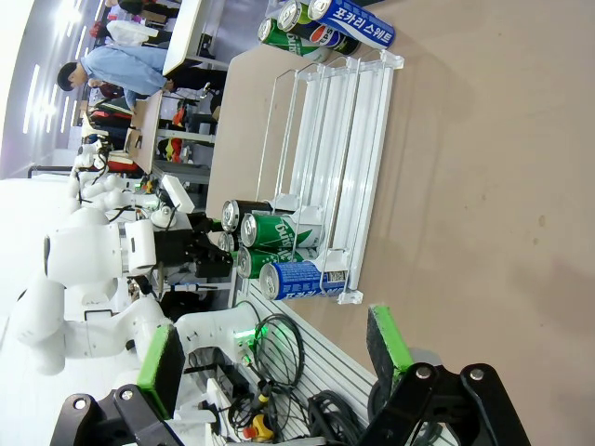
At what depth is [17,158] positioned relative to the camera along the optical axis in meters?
3.658

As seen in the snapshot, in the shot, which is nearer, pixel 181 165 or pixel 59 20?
pixel 181 165

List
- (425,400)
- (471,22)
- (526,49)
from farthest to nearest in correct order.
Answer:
(471,22)
(526,49)
(425,400)

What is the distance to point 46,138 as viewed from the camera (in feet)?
14.708

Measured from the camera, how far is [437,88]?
399 mm

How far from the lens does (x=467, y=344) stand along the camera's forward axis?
1.181 ft

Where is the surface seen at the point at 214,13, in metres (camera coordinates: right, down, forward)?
(-1.173, -3.053, 3.969)

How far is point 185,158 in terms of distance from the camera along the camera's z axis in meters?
3.784

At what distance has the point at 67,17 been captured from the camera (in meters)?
3.985

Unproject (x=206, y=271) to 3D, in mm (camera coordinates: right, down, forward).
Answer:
(-147, 67, 532)

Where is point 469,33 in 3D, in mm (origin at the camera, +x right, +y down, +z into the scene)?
(225, -258, 350)

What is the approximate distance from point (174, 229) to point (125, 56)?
223.4 centimetres

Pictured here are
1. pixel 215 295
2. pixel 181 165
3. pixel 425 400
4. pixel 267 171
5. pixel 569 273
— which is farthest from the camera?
pixel 215 295

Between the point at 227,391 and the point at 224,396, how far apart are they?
0.134ft

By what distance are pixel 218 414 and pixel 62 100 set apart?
20.416 ft

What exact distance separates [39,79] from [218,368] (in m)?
5.405

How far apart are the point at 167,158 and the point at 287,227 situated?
12.326ft

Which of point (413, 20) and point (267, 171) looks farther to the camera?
point (267, 171)

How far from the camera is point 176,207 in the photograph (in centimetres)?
46.2

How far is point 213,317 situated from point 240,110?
0.632 metres

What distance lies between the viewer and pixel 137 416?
0.259ft

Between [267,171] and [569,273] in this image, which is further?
[267,171]

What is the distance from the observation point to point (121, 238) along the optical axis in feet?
1.507
